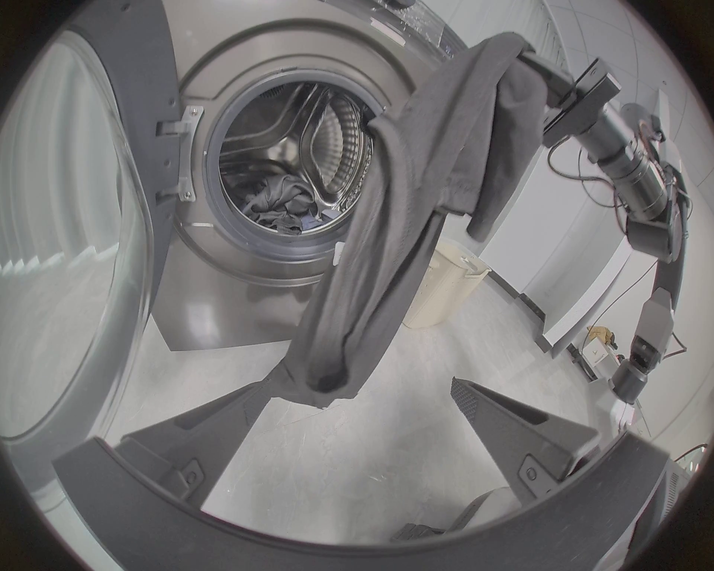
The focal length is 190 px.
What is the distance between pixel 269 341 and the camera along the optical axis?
1.668ft

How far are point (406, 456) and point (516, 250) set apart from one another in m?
2.424

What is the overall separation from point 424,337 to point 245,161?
91.0 centimetres

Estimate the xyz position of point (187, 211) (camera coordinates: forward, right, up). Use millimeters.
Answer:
(221, -254, 109)

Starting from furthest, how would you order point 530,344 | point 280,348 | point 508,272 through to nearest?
1. point 508,272
2. point 530,344
3. point 280,348

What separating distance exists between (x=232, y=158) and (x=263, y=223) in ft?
0.804

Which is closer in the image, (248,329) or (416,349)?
(248,329)

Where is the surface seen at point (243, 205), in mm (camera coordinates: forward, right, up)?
(356, -240, 166)

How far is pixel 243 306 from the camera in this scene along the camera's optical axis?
1.255 feet

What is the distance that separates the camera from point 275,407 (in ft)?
1.321

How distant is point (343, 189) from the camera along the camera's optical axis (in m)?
0.621

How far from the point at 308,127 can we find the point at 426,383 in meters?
0.890

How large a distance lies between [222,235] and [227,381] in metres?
0.362

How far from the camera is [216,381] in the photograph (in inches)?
15.07

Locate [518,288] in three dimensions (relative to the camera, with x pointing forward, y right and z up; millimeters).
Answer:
(1895, 1936, -47)

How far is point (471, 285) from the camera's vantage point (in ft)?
2.579

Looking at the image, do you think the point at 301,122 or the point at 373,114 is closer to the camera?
the point at 373,114

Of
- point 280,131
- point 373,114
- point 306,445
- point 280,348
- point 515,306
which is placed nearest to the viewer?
point 373,114

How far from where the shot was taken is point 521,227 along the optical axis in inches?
69.14

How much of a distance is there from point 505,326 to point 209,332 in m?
1.740

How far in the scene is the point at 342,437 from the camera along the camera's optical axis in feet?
1.315

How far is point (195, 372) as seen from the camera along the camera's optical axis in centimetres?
37.1

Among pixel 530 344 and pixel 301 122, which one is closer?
pixel 301 122
